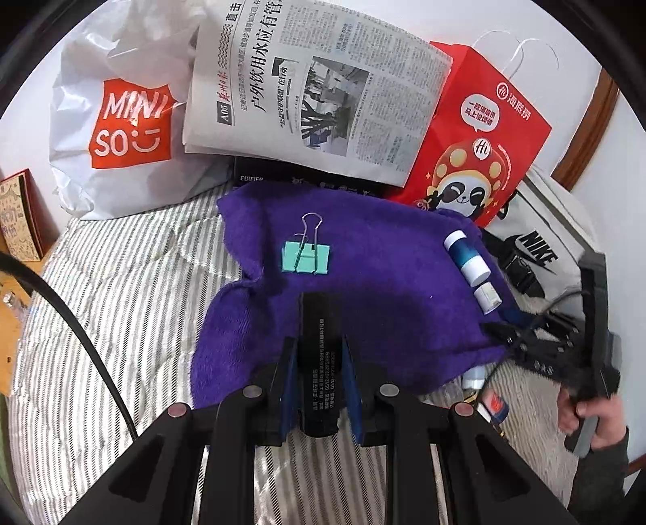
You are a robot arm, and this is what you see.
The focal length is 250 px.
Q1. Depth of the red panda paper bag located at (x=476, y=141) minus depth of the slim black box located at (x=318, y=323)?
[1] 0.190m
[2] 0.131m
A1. [2] 0.131m

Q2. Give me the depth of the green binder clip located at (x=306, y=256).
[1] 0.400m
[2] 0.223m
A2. [2] 0.223m

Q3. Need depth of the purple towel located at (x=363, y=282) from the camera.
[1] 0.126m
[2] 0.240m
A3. [2] 0.240m

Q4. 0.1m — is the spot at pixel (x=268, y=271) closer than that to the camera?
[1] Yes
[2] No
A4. [2] No

